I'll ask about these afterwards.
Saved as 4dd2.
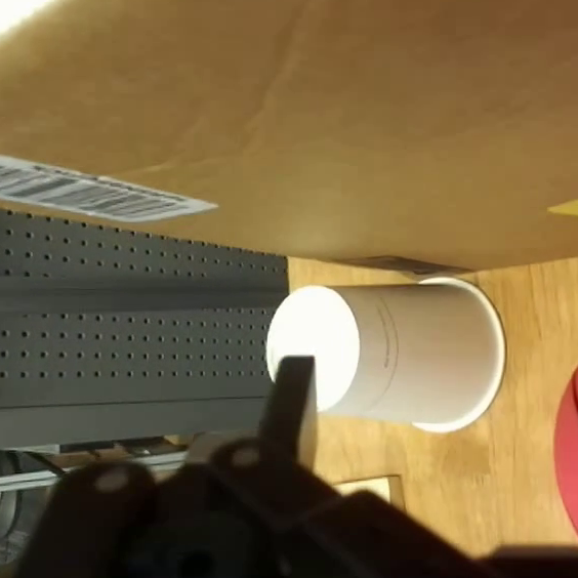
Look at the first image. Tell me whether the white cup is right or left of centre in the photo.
right

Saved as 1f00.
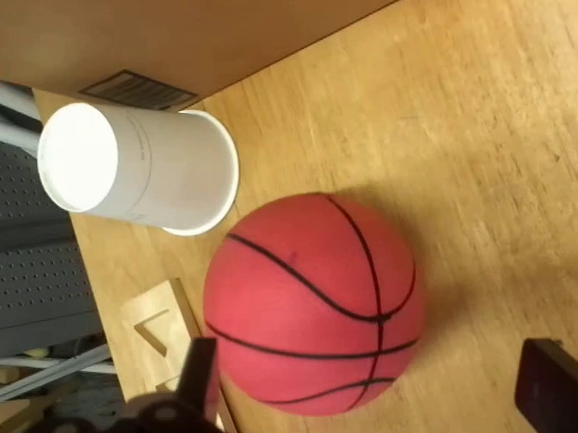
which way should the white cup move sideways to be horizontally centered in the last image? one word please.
right

